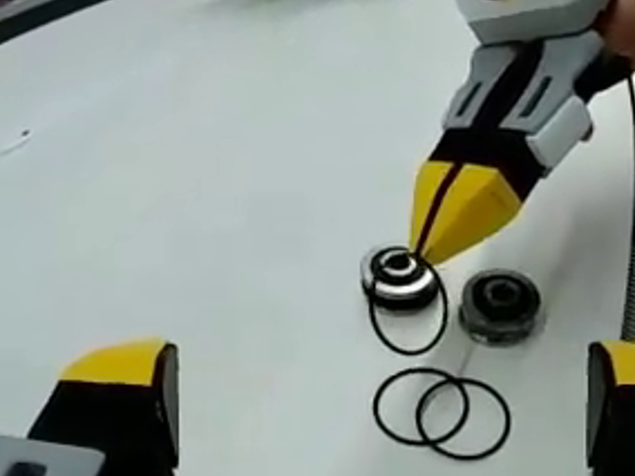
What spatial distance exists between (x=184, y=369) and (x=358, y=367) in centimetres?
9.3

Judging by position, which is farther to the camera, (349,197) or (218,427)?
(349,197)

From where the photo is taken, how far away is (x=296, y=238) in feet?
1.04

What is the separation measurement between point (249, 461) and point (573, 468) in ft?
0.47

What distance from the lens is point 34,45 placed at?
2.692 feet

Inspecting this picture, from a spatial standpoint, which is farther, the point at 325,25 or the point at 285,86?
the point at 325,25

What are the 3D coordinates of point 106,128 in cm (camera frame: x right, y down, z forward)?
(-23.6, -10.7, 47.6)

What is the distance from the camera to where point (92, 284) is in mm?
300

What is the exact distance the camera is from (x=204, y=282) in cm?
29.4

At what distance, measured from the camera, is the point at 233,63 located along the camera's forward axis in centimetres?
57.9

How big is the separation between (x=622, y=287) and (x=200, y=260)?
0.869 ft

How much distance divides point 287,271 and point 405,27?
0.48 m

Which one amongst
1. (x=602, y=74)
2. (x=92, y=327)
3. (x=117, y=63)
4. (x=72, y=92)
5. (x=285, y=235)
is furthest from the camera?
(x=117, y=63)

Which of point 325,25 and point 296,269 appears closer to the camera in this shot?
point 296,269

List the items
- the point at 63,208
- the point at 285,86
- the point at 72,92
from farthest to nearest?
the point at 72,92 > the point at 285,86 > the point at 63,208

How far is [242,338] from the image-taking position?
259mm

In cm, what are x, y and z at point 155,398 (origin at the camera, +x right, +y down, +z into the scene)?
(-3.6, 3.6, 9.5)

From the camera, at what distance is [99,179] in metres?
0.40

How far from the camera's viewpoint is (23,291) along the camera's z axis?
299 millimetres

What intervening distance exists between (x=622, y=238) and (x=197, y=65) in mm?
533

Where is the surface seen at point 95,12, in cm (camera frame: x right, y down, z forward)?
(-57.2, -50.8, 98.0)

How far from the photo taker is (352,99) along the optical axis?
461mm

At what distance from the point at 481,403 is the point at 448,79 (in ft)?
1.22
